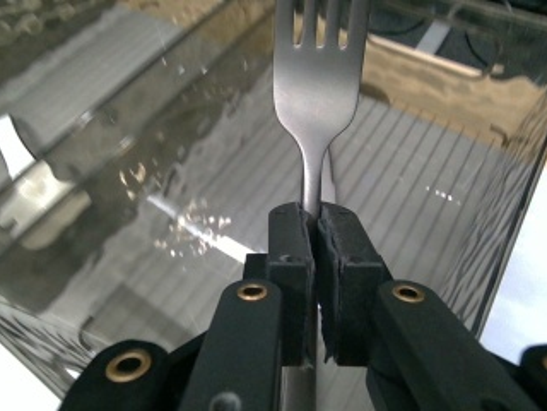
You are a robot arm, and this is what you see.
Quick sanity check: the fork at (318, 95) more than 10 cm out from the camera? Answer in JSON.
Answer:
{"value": false}
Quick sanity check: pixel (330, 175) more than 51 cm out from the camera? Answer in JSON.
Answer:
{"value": false}
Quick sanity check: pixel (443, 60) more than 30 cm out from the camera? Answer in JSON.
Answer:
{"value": false}
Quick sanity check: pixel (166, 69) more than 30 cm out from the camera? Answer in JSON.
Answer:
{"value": false}
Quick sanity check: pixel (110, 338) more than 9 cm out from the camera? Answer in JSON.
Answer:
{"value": true}
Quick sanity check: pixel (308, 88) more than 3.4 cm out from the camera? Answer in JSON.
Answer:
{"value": true}
